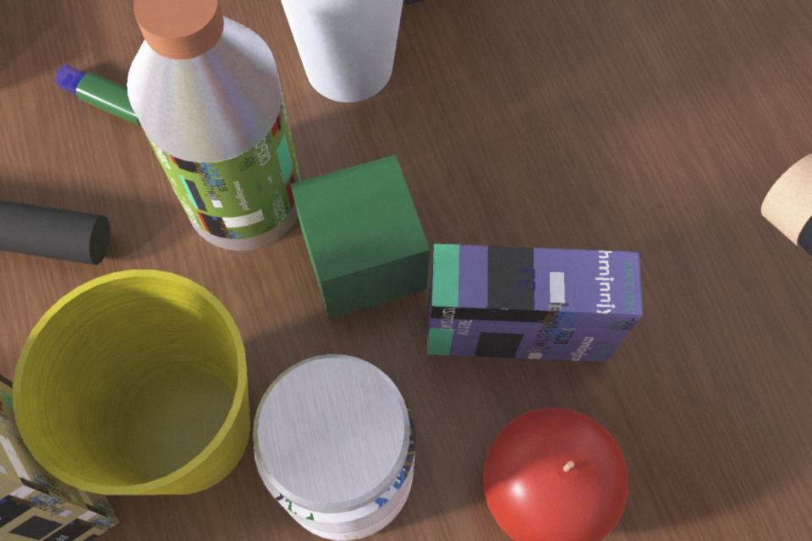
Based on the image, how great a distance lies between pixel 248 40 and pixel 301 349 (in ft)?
0.50

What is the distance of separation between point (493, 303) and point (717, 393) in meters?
0.14

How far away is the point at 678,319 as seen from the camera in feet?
1.46

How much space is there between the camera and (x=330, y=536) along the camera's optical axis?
38.3 centimetres

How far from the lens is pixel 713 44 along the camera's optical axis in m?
0.51

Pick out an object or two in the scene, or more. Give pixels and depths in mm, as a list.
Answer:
- cube [362, 236]: 404 mm
- box [532, 302]: 370 mm

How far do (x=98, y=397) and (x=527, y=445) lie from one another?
0.611 ft

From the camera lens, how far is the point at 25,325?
440 mm

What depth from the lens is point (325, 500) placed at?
314 mm

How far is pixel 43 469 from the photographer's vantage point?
33.7 cm

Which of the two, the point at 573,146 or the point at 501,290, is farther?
the point at 573,146

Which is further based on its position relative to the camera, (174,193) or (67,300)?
(174,193)

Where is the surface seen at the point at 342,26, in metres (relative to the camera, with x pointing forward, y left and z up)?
(0.416, 0.030, 0.113)

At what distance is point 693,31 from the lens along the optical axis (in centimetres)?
50.8

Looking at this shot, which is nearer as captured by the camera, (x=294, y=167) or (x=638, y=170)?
(x=294, y=167)

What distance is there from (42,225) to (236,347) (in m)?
0.15

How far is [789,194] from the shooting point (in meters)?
0.31

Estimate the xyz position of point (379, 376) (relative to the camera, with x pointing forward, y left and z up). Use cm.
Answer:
(33.1, 1.0, -3.9)
